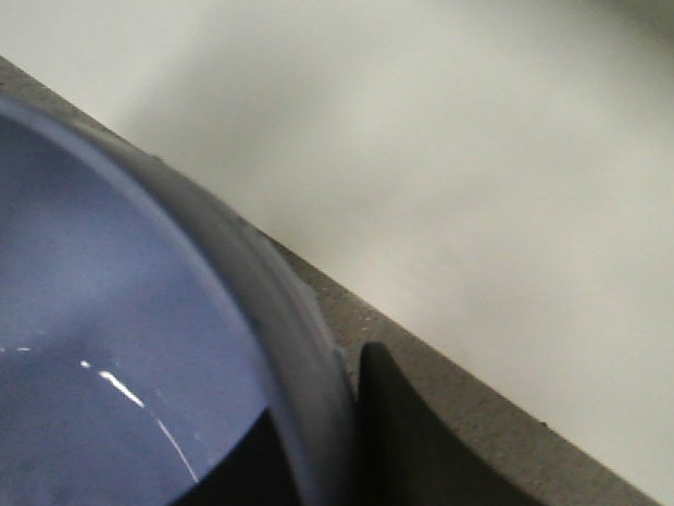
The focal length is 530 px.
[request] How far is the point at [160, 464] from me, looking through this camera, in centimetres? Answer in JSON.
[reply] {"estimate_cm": 15.3}
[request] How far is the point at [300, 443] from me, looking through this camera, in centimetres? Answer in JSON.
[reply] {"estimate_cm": 7.8}
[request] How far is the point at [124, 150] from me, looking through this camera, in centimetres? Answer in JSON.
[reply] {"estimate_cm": 13.6}
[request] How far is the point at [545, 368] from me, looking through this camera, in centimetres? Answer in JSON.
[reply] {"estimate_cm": 35.6}
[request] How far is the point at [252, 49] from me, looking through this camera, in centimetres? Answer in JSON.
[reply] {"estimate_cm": 29.8}
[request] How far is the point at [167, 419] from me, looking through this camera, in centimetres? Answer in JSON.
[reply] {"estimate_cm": 15.3}
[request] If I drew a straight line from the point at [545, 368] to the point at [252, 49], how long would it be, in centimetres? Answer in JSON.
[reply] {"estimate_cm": 27.2}
